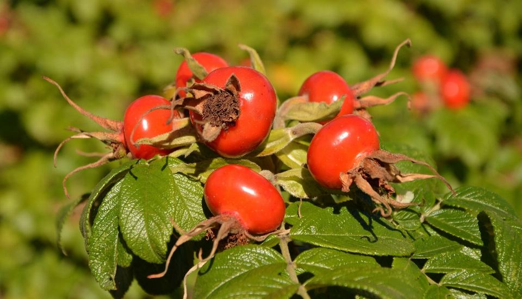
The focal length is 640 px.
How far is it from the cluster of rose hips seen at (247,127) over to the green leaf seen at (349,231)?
A straight line from the cluster of rose hips seen at (247,127) to the green leaf seen at (349,231) would be 3.8 centimeters long.
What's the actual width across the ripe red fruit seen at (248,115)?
The real width of the ripe red fruit seen at (248,115) is roughly 2.3 centimeters.
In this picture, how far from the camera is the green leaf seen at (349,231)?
In this image, the depth of the green leaf seen at (349,231) is roughly 16.6 centimeters.
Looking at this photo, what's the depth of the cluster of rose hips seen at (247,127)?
Measured from the camera, the cluster of rose hips seen at (247,127) is 16.5 centimeters away.
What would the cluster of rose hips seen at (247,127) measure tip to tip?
In real life, the cluster of rose hips seen at (247,127) is about 10.5 centimeters long.
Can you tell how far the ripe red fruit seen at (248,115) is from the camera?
From the viewpoint of this photo, the ripe red fruit seen at (248,115) is 16.5 centimeters away.
